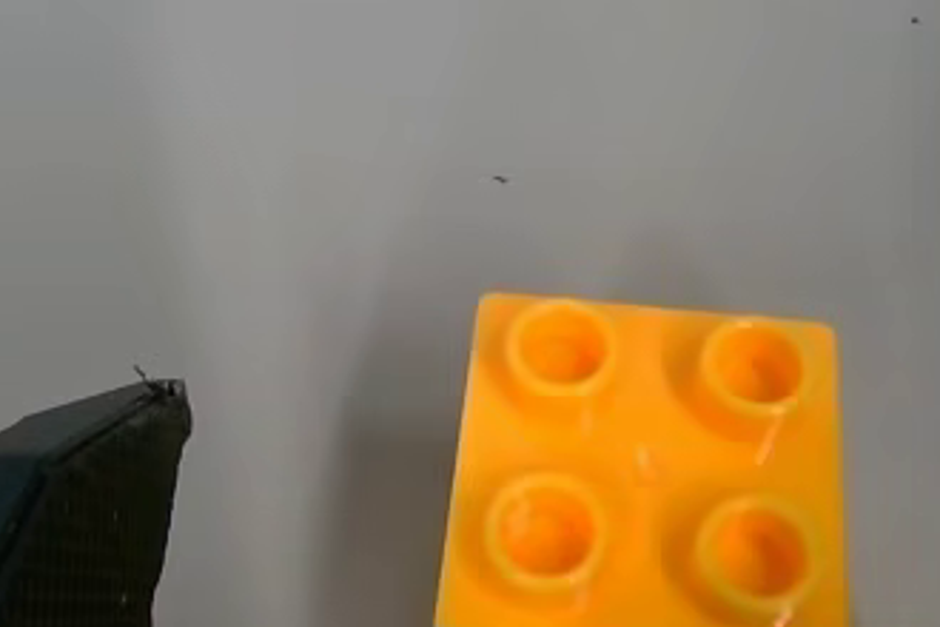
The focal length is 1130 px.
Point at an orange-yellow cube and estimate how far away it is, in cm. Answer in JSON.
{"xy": [645, 522], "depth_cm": 9.4}
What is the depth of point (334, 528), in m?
0.125
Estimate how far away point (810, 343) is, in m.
0.099
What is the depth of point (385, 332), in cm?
13.6
